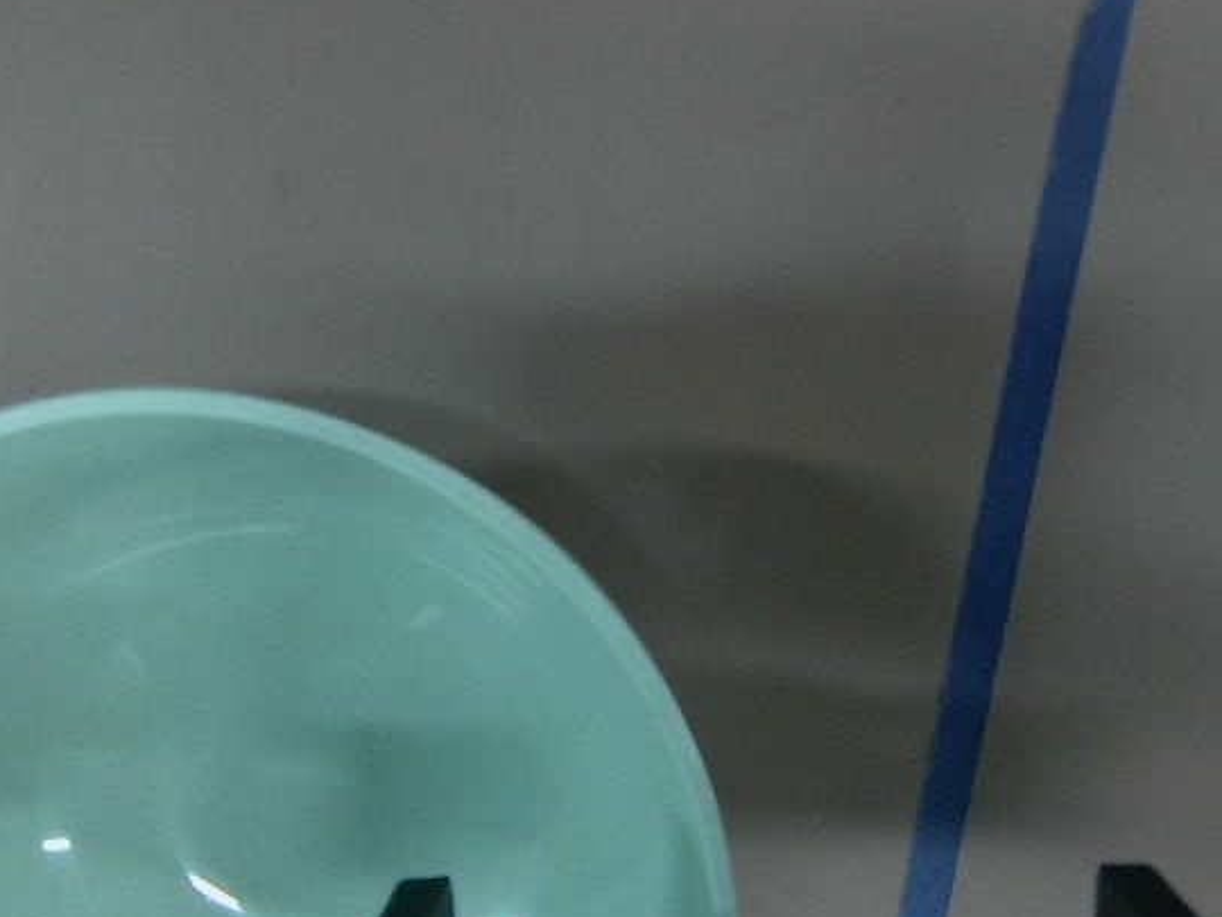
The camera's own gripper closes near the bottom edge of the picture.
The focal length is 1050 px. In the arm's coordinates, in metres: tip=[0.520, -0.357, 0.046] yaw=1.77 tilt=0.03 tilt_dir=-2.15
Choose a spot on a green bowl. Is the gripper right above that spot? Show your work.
Green bowl: at (281, 673)
Where the gripper would land: (757, 791)
Error right in the image ~ -0.090 m
Error up in the image ~ 0.026 m
Image right, in the arm's axes = (cos(yaw), sin(yaw)) = (cos(1.77), sin(1.77)) = (-0.198, 0.980)
Image up, in the arm's axes = (-sin(yaw), cos(yaw)) = (-0.980, -0.198)
Move = error right * image right + error up * image up = -0.090 * (-0.198, 0.980) + 0.026 * (-0.980, -0.198) = (-0.008, -0.093) m
New position = tip + move = (0.520, -0.357) + (-0.008, -0.093) = (0.512, -0.450) m
Length of the move = sqrt((-0.008)**2 + (-0.093)**2) = 0.093 m
Lined up (within 0.02 m)? 0.093 >= 0.02, so no
